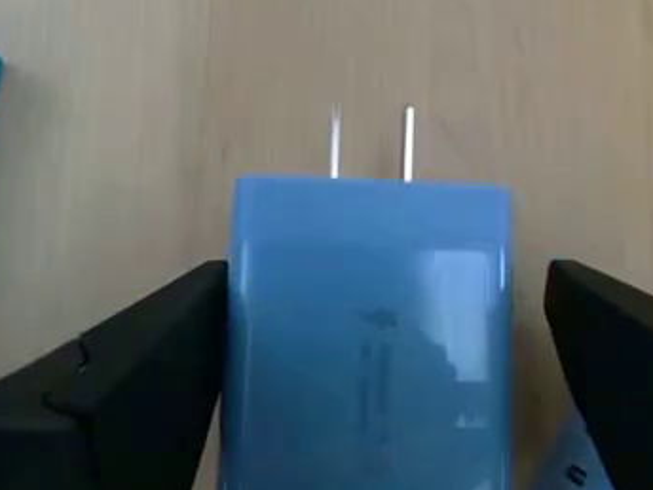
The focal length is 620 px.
Prompt: What's the horizontal offset of the blue plug adapter at 371,340 from the tool tip in this view? Reply in plain English. (Use "unknown" if it's out of view.)
Response: Around 0.2 inches left.

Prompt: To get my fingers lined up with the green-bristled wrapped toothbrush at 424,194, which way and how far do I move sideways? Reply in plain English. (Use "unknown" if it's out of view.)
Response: unknown

